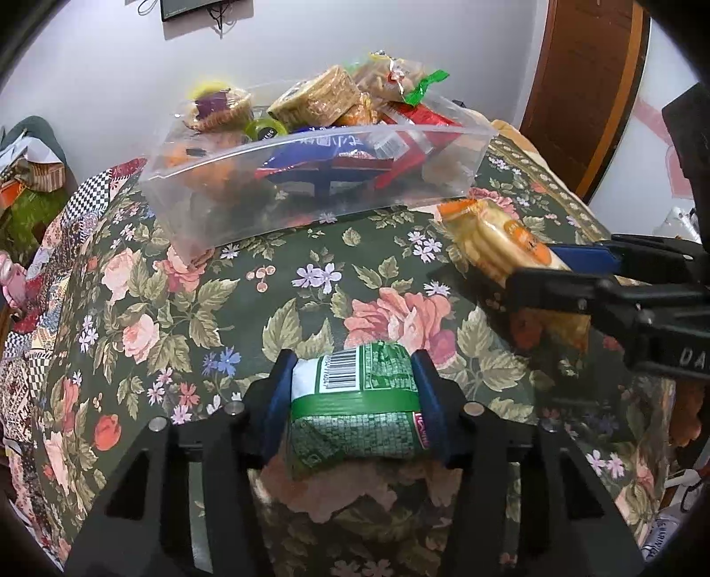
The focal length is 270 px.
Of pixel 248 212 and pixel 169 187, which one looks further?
pixel 248 212

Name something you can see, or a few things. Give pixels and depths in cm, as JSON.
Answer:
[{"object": "green-tipped bag", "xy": [422, 87], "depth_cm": 18.8}, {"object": "green snack packet", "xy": [355, 409], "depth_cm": 8.9}, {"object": "blue packet", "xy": [320, 151], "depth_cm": 14.3}, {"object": "floral tablecloth", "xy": [275, 284], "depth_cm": 15.7}]

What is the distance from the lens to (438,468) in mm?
93

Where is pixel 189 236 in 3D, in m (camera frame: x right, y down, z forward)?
(-0.110, -0.033, 0.153)

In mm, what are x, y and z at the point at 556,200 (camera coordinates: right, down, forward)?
(220, -95, 229)

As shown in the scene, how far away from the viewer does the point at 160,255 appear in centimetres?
17.4

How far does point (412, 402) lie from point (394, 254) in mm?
100

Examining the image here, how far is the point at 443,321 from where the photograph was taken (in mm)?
140

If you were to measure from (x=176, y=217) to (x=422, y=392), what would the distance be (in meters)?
0.162

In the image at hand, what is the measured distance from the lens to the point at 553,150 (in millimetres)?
1378

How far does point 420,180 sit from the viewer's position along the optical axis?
19.4cm

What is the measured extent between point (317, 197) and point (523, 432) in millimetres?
170

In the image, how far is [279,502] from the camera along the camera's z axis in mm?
87

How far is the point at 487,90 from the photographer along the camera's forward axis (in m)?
1.364

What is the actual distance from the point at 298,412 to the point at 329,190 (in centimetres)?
13.6

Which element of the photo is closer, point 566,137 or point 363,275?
point 363,275

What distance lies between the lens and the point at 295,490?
0.297 feet

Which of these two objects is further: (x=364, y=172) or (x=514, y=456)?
(x=364, y=172)
